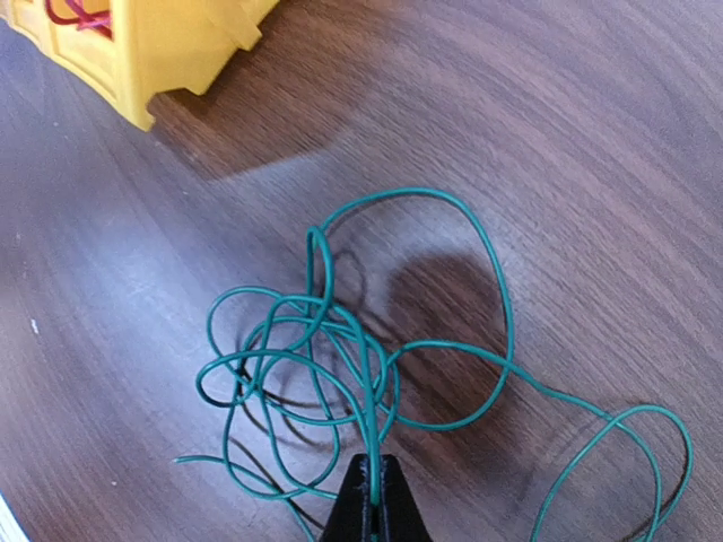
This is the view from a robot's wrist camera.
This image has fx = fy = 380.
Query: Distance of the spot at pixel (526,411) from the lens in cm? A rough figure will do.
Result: 11 cm
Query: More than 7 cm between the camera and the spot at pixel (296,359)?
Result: yes
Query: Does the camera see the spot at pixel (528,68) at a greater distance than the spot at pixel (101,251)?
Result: no
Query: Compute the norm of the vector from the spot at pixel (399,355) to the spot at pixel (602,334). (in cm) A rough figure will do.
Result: 7 cm
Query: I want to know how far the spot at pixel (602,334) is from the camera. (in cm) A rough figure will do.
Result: 11 cm
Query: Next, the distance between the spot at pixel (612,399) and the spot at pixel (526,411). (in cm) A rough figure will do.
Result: 3 cm
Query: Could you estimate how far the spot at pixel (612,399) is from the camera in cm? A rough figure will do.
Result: 11 cm
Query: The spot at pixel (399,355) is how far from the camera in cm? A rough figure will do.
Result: 12 cm
